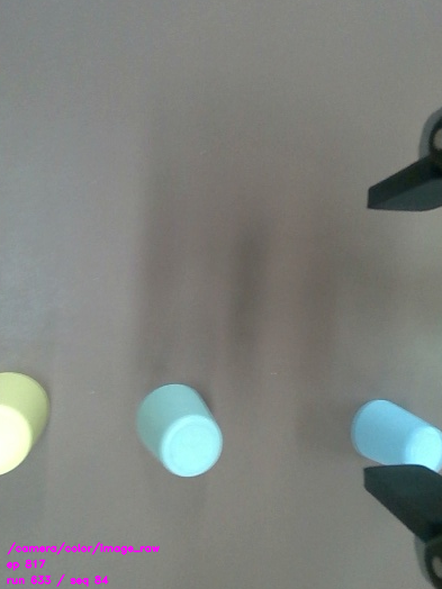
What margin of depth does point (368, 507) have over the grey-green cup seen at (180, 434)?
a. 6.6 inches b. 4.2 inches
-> a.
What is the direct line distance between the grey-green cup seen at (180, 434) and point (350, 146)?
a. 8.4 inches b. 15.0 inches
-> b.
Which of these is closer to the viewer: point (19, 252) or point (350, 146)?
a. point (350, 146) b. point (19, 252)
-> b.
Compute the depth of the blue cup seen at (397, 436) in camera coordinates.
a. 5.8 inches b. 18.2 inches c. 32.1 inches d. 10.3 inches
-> b.
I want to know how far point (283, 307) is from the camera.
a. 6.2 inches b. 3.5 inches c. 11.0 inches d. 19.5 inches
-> d.
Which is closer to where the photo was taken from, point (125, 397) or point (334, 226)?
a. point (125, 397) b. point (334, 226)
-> a.
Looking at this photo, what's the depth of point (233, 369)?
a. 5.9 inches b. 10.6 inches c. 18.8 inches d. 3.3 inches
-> c.
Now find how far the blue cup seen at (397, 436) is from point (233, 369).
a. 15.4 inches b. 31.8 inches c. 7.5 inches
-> c.
